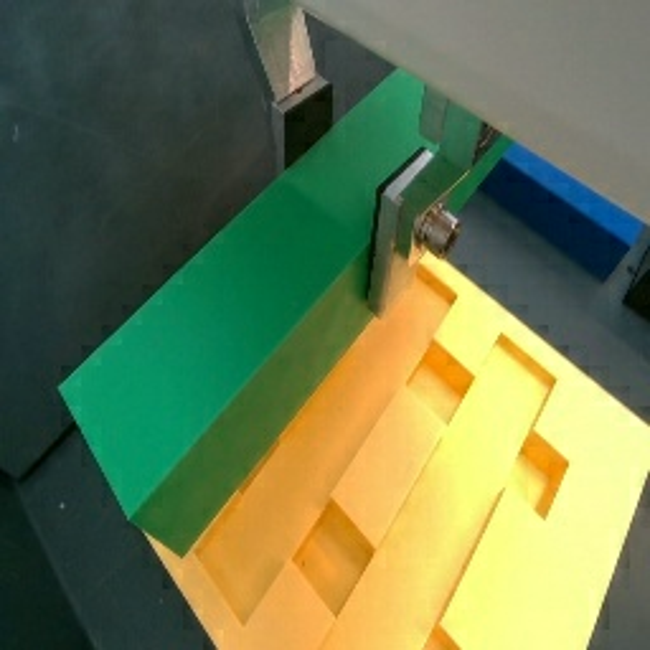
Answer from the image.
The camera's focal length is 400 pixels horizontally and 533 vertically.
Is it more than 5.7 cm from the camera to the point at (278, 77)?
yep
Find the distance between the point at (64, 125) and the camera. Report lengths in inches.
about 10.9 in
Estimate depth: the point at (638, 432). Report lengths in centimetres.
about 23.3 cm
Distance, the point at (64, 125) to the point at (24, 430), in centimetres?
about 16.2 cm
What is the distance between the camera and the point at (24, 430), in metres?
about 0.274 m
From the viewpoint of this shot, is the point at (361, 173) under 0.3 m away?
yep
